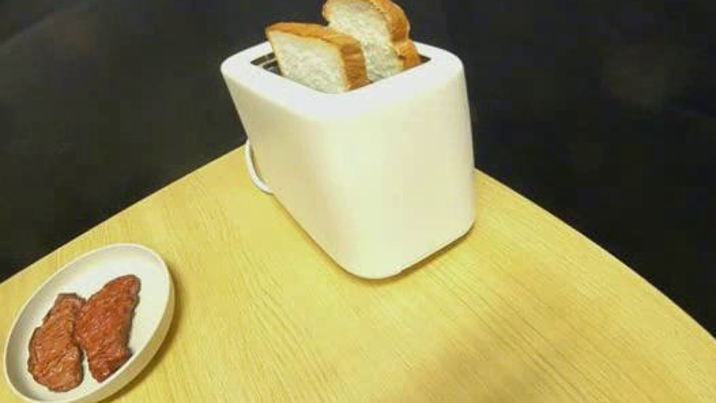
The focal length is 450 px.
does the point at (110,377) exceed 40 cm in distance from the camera nope
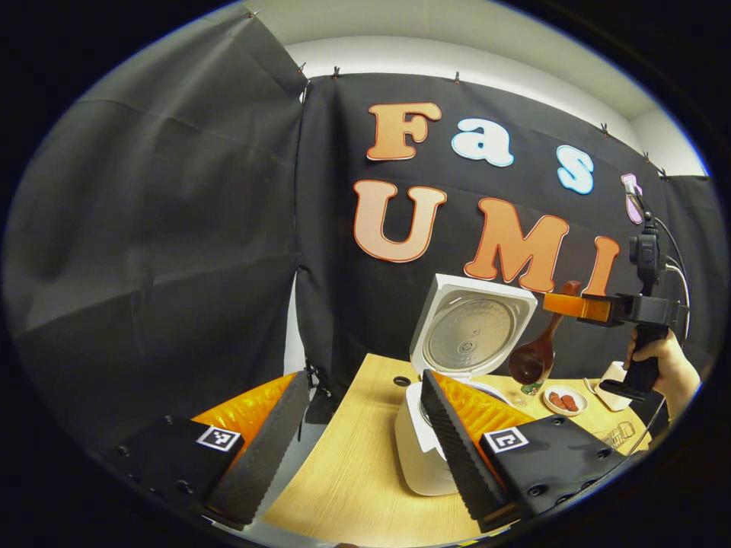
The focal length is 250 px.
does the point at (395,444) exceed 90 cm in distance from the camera nope
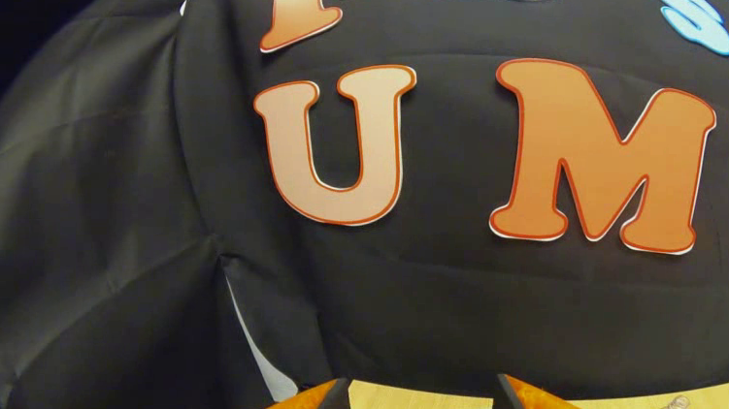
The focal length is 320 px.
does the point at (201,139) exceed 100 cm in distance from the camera nope
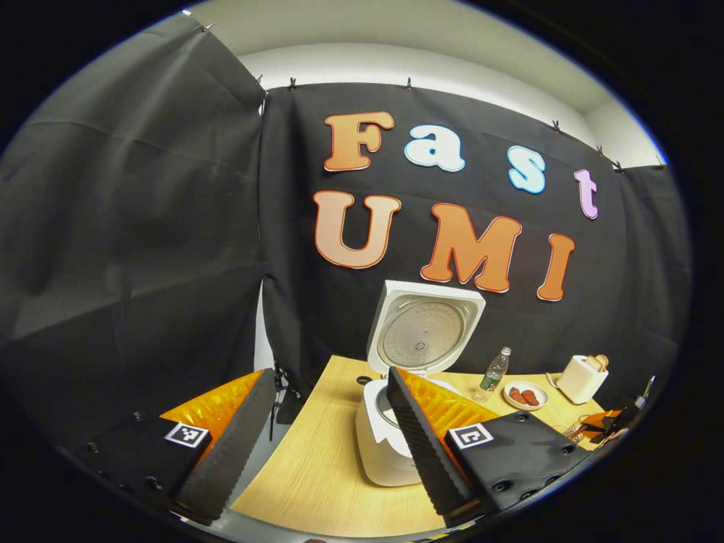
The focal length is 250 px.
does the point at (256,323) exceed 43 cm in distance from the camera yep
